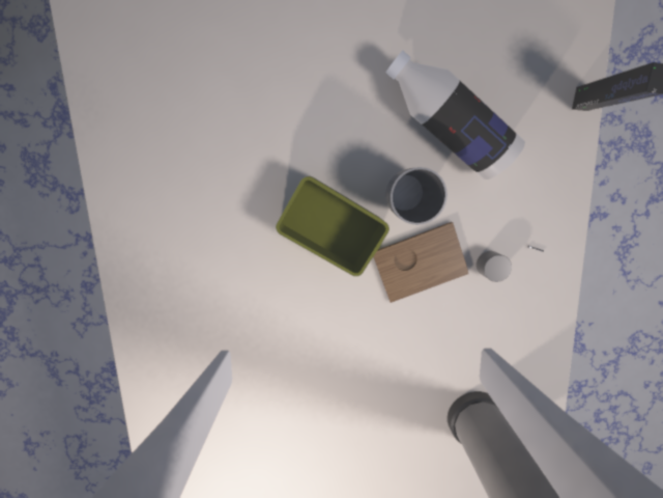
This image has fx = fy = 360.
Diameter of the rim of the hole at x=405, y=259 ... 33 mm
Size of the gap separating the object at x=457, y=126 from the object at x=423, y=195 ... 42 mm
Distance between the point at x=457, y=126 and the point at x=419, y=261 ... 186 mm
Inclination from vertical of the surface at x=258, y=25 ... 90°
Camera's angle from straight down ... 13°
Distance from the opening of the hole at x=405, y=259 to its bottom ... 4 mm
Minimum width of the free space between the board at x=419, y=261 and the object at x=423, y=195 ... 35 mm
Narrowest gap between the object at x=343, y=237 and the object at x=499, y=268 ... 149 mm
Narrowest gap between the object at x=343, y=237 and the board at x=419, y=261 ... 8 mm
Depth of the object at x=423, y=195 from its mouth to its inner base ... 68 mm
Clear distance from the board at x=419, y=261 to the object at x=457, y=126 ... 68 mm
